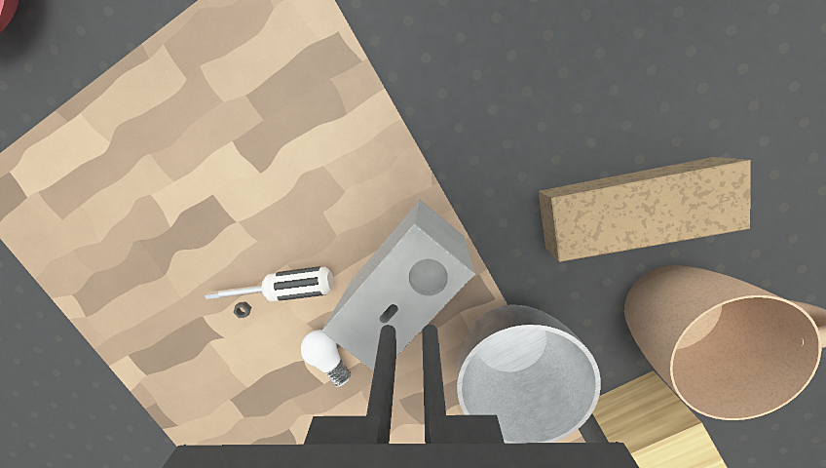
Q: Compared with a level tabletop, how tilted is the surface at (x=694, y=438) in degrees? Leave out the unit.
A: 0
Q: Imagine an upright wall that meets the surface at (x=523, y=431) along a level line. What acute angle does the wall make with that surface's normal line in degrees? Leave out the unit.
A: 86
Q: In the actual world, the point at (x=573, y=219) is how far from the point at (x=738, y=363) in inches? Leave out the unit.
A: 5.2
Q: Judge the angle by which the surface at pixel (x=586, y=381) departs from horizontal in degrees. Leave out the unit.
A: 86
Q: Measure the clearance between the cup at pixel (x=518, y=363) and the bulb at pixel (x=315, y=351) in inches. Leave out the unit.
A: 3.0
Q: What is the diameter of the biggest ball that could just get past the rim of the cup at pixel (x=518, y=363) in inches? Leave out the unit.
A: 2.8
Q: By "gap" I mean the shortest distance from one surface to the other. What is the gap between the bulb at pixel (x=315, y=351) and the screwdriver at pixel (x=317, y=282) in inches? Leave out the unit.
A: 1.0
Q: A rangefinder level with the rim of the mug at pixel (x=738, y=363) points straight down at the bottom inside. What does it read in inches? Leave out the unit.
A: 2.2
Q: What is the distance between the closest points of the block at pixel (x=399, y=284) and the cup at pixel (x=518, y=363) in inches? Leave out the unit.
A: 1.3
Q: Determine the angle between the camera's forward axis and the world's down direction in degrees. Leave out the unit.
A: 15
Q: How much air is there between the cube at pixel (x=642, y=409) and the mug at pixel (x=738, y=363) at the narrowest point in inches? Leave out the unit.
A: 0.5
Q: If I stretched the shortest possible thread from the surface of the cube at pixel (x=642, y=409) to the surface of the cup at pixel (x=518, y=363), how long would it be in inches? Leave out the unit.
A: 1.5
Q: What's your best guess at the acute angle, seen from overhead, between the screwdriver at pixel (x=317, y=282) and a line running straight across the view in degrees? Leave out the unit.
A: 9
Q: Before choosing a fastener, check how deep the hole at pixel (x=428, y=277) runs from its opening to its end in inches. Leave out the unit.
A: 0.2
